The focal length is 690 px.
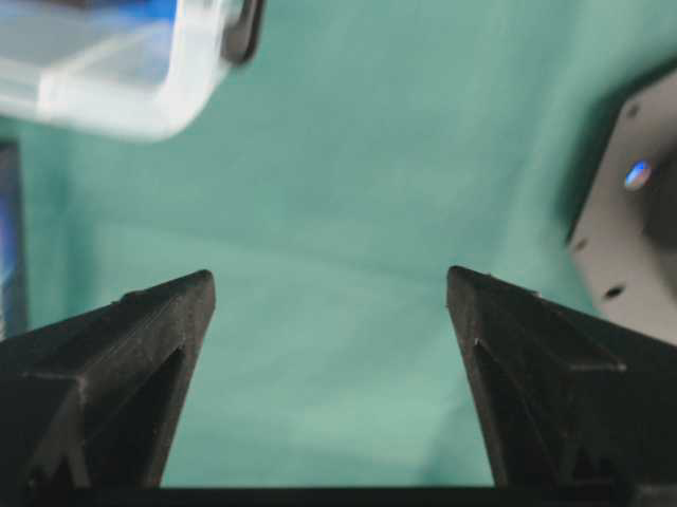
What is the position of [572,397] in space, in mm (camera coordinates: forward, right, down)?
(91, 31, 18)

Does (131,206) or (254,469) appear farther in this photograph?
(254,469)

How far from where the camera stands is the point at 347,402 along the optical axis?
451 mm

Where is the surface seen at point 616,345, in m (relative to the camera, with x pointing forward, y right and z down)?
(0.100, 0.041, 0.012)

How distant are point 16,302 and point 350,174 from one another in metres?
0.210

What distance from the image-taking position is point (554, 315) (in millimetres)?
115

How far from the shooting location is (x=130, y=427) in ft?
0.405

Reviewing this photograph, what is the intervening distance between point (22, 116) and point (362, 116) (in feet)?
0.610

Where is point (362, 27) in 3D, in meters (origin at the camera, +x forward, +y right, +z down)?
(0.357, 0.014, -0.123)

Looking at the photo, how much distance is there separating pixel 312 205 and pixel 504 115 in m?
0.117

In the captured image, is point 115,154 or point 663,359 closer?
point 663,359

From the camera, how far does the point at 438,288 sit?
418 mm

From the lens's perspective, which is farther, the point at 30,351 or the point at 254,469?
the point at 254,469

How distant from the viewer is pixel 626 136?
364mm

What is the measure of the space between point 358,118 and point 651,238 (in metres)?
0.181

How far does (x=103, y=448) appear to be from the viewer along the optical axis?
0.119m

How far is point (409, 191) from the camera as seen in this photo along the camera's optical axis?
15.49 inches

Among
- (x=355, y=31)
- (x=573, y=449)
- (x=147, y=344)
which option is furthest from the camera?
(x=355, y=31)

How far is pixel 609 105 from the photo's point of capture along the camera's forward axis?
0.371 metres

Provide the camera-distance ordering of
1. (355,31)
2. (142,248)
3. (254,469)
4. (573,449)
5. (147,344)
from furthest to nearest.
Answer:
(254,469) → (142,248) → (355,31) → (147,344) → (573,449)

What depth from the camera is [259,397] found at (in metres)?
0.450

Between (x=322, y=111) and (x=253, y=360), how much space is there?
0.542 feet

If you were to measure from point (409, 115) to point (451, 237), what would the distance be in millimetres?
77
